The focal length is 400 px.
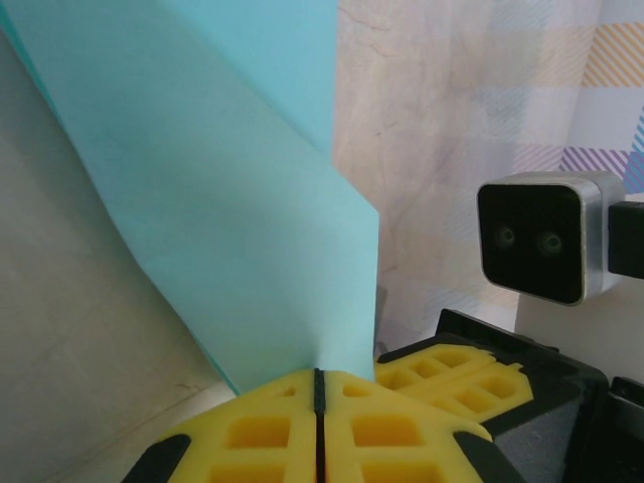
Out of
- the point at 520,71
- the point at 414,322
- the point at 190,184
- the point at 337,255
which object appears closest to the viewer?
the point at 190,184

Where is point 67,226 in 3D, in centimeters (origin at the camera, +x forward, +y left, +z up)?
(6.0, 3.8, 0.2)

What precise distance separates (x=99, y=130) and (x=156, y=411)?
0.189 ft

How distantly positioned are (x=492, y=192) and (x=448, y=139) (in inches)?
1.76

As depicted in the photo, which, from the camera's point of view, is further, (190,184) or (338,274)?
(338,274)

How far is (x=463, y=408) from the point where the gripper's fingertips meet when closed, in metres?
0.044

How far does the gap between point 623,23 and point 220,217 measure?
718 mm

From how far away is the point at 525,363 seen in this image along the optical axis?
12.7cm

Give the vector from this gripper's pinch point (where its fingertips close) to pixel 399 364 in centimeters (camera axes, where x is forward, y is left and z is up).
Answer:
(4.0, -2.7, -0.6)

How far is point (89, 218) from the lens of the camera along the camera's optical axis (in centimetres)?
6.3

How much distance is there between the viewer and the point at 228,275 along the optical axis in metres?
0.073

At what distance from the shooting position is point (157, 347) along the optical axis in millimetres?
79

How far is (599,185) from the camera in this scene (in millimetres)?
121

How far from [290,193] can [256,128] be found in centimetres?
1.3

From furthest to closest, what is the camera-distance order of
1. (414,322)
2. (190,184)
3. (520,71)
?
(520,71), (414,322), (190,184)

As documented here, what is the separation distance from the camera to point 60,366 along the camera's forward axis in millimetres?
64

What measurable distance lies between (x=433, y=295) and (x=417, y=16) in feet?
0.445

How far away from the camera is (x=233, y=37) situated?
0.225 feet

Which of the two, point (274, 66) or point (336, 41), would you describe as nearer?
point (274, 66)

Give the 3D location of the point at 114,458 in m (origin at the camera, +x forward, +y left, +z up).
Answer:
(0.076, 0.040, -0.042)

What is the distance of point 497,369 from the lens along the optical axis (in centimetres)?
12.4

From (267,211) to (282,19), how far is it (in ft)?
0.126

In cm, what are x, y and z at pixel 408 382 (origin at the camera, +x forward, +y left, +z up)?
(12.5, -2.9, -4.4)

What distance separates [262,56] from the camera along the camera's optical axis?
75 millimetres

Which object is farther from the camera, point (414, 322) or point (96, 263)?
point (414, 322)

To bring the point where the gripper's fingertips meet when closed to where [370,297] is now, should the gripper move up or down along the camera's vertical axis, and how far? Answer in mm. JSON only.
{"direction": "up", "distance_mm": 22}

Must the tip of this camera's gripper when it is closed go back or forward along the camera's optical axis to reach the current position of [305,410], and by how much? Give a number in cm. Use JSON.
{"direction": "back", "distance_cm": 2.1}
